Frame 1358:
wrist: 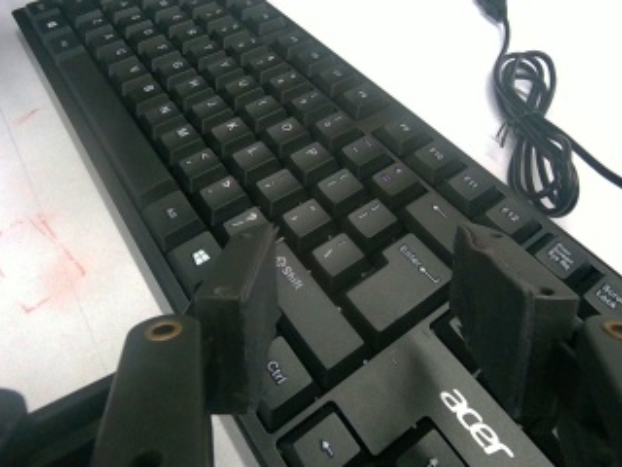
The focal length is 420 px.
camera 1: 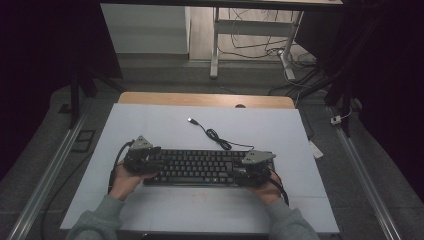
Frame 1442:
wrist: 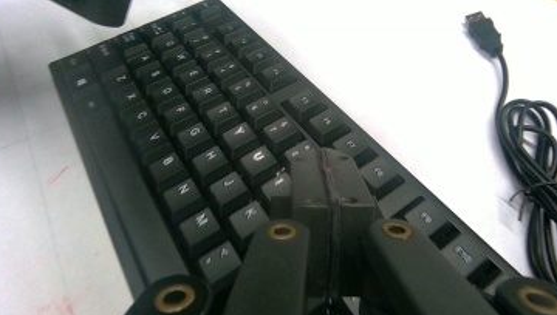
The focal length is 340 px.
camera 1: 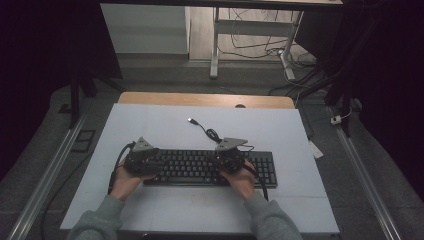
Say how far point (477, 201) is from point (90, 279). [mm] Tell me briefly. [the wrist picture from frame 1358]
Approximately 148 mm.

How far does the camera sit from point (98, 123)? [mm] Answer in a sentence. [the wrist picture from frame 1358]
I'd estimate 190 mm.

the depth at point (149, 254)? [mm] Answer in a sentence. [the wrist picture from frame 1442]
Point (149, 254) sits about 140 mm away.

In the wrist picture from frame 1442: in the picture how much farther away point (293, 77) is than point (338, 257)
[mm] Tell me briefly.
114 mm more distance.

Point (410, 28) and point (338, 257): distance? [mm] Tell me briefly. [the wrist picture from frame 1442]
roughly 226 mm

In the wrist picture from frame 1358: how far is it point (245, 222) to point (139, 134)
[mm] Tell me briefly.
~71 mm

